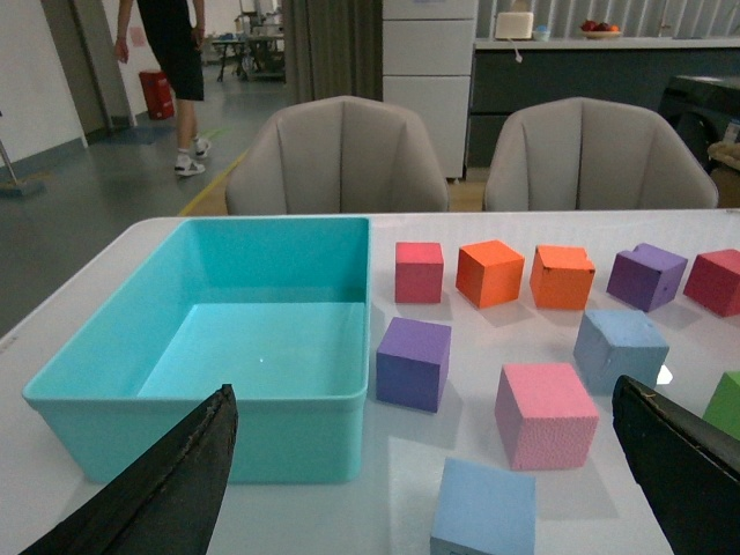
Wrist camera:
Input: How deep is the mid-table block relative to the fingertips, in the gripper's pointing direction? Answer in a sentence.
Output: Only counting the approach direction, the mid-table block is forward of the fingertip plane by 0.254 m.
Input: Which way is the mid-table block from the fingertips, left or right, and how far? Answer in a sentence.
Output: Centering the tool tip on the mid-table block calls for a sideways translation of 0.222 m to the right.
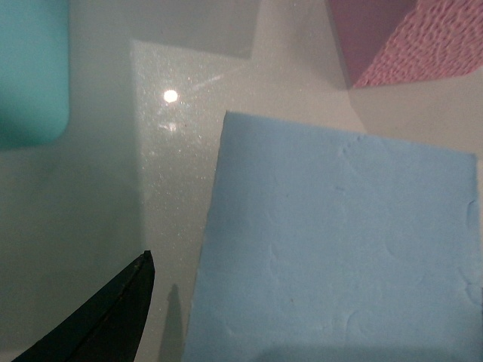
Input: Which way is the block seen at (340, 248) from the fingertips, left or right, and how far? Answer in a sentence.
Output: Centering the tool tip on the block seen at (340, 248) calls for a sideways translation of 0.012 m to the right.
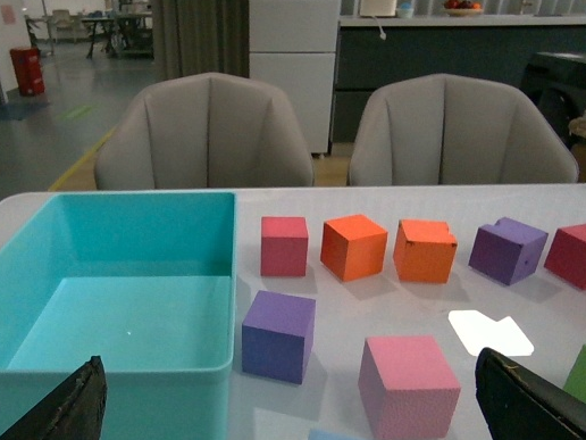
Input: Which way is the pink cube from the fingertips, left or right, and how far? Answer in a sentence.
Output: Centering the tool tip on the pink cube calls for a sideways translation of 0.123 m to the right.
